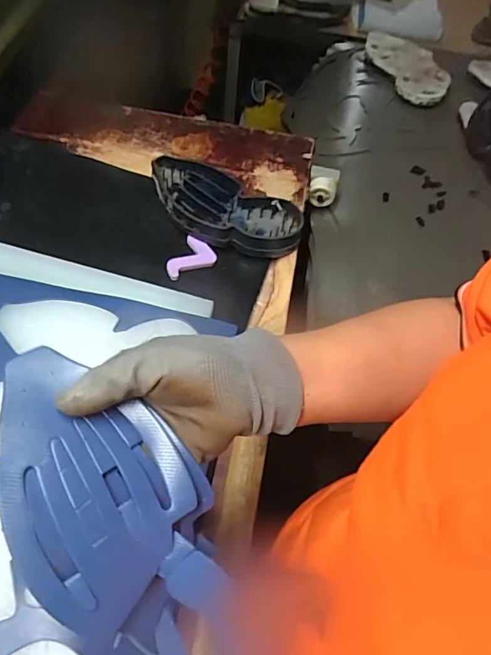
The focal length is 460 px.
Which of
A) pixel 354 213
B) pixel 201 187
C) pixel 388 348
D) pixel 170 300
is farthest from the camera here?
pixel 354 213

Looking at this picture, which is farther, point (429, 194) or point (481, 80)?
point (481, 80)

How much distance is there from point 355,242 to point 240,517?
0.509 m

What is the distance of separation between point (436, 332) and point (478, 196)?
573 millimetres

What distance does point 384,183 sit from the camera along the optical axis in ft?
2.762

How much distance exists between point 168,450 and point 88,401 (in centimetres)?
5.4

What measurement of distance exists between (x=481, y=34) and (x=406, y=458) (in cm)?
155.2

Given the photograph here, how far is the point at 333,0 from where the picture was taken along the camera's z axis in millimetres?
1393

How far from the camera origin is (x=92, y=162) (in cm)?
67.3

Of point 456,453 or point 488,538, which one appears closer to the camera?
point 488,538

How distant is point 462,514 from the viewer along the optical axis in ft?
0.684

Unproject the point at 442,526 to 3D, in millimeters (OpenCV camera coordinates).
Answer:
(85, 89, 210)

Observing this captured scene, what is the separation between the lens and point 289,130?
1.049 meters

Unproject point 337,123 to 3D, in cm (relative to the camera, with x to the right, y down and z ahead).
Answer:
(17.4, -40.1, 96.2)

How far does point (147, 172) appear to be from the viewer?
0.679 m

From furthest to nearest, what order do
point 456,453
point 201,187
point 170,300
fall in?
point 201,187 → point 170,300 → point 456,453

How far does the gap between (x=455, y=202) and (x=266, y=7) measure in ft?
3.016

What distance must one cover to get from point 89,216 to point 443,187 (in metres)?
0.596

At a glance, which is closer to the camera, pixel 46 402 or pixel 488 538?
pixel 488 538

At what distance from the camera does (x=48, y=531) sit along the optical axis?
21.5cm

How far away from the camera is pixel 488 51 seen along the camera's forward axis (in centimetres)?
139.7

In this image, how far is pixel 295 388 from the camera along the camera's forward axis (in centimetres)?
28.6

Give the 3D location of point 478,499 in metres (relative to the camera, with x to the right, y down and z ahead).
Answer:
(0.100, 0.076, 0.210)
